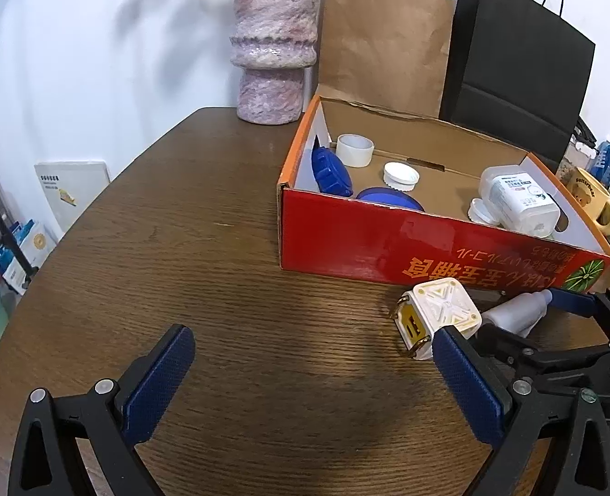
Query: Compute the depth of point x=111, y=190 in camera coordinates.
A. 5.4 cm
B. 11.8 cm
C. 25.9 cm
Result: C.
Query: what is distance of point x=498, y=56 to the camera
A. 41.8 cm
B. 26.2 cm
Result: B.
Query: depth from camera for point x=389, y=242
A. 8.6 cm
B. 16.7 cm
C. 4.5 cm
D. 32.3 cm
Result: B.
